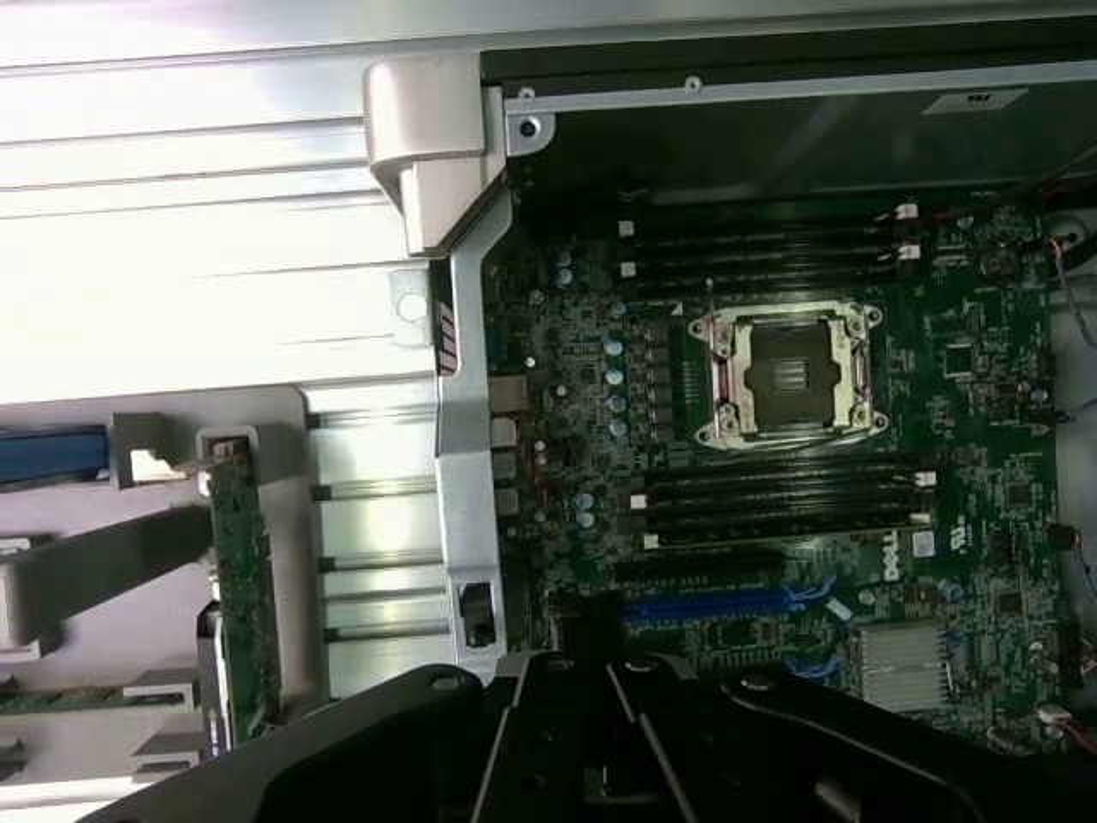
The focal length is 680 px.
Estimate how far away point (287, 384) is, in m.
0.37
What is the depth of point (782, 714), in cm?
9.5
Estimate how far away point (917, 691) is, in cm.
35.4
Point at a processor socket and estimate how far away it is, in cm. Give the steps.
Location: (791, 360)
Endpoints: (710, 379), (867, 369)
Span in pixels = √((867 − 710)² + (379 − 369)²) = 157 px
Physical span ≈ 8.3 cm
Depth = focal length × physical span ÷ span in pixels = 680 × 8.3 ÷ 157 = 35.9 cm
